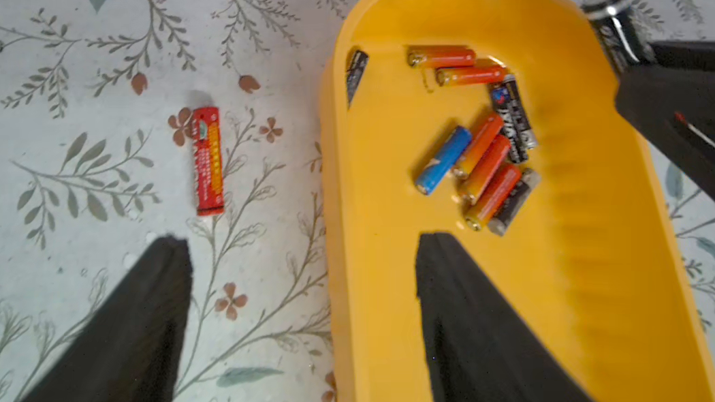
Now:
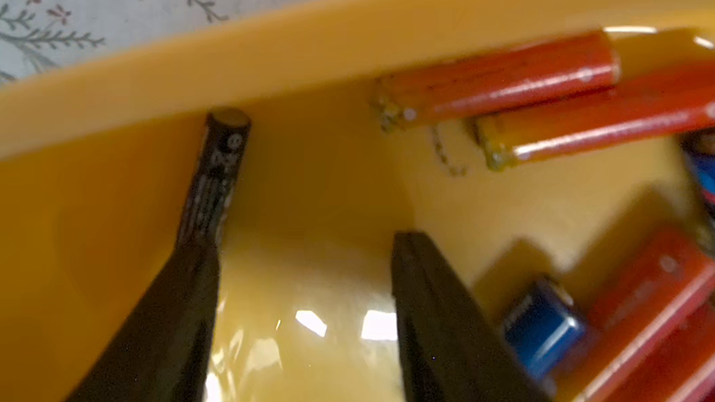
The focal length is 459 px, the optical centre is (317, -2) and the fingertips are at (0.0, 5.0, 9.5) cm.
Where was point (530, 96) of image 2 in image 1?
[451, 63]
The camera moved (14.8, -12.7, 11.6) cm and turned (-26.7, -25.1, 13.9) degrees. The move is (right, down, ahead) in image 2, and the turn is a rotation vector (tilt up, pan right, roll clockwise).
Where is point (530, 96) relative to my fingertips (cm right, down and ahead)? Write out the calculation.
Same point in image 1: (451, 63)
Lens distortion: small
Corrected for the turn = (451, 63) rotated by (26.7, 25.1, -13.9) degrees = (731, -253)
Parallax in y = -253 - 96 = -349 px
Pixels from centre = -253 - (-2) = -251 px
Depth = (focal length * move down - pixels from centre * move ahead) / parallax = (459 * (-12.7) - (-251) * 11.6) / (-349) = (-5829.3 - (-2911.6)) / (-349) = -2917.7 / (-349) = 8.4 cm
Right of the camera = (x - centre x) * depth / focal length = (530 - 317) * 8.4 / 459 = 3.9 cm
Down from the camera = (y - centre y) * depth / focal length = (96 - (-2)) * 8.4 / 459 = 1.8 cm
From the fingertips = (right, down, depth) - fingertips = (3.9, 1.8, 8.4) - (0.0, 5.0, 9.5) = (3.9, -3.2, -1.1) cm
Would the fingertips close on that exact spot? no
